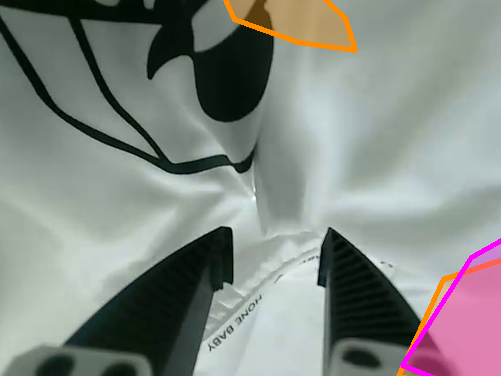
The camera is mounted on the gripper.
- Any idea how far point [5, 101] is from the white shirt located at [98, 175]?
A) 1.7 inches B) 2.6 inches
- A) 1.7 inches
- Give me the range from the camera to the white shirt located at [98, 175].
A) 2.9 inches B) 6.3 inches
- B) 6.3 inches
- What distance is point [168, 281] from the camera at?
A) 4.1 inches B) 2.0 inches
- A) 4.1 inches
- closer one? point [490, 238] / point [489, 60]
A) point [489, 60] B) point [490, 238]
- A) point [489, 60]
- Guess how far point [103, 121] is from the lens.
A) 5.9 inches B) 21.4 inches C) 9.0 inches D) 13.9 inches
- A) 5.9 inches
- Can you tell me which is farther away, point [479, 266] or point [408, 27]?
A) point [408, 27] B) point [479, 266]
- B) point [479, 266]
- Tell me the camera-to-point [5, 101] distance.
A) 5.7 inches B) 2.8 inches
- A) 5.7 inches
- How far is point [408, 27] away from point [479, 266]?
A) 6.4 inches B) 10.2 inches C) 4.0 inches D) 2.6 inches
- C) 4.0 inches
